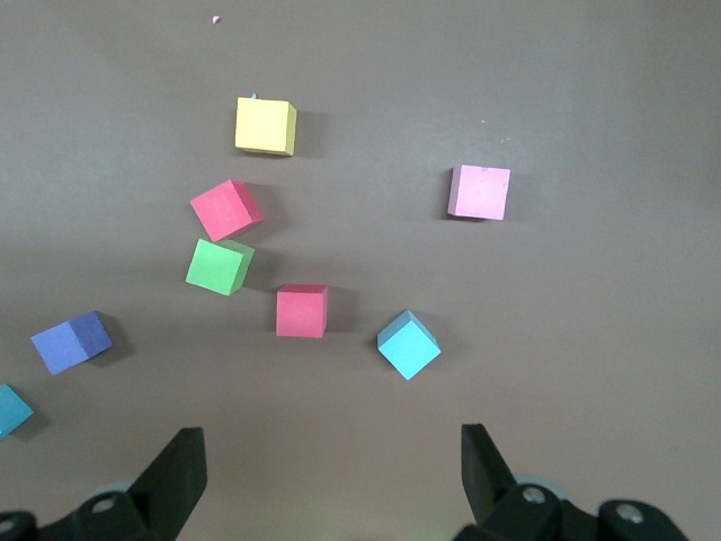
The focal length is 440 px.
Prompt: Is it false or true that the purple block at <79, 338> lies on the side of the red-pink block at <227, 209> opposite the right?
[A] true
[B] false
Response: [A] true

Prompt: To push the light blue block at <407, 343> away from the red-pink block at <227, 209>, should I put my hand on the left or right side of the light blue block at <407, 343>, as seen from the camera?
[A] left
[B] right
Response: [A] left

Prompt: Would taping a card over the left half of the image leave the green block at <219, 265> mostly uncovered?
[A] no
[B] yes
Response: [A] no

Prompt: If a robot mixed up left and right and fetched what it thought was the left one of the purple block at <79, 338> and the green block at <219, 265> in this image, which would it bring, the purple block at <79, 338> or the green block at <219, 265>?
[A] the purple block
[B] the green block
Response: [B] the green block

